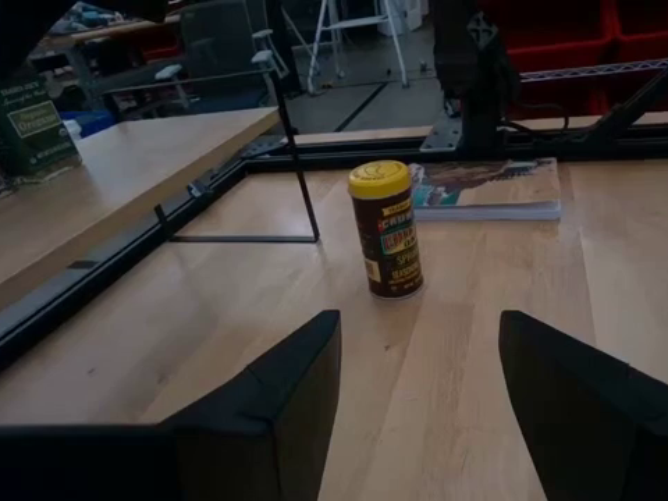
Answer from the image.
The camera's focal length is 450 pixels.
From the camera, how far is the yellow jar near 387,227 (centimetres)?
35.2 cm.
Tell me the distance from the viewpoint to the spot at 594,29. Use centimetres.
154.8 cm.
Estimate, in the real 3D scene, the distance from the spot at 317,461 to the yellow jar near 387,227. Use centimetres.
27.8 cm.
How far is the spot at 173,93 located from the spot at 284,181 (centimetres)?
305.5 cm.
Camera-wise, the spot at 173,93 or the spot at 626,235, which is closer?
The spot at 626,235.
How much is the distance from the spot at 626,235 to the spot at 173,373 (centimetres)?
40.9 cm.
Is the spot at 317,461 less than 10 cm from the camera? True or false?
True.
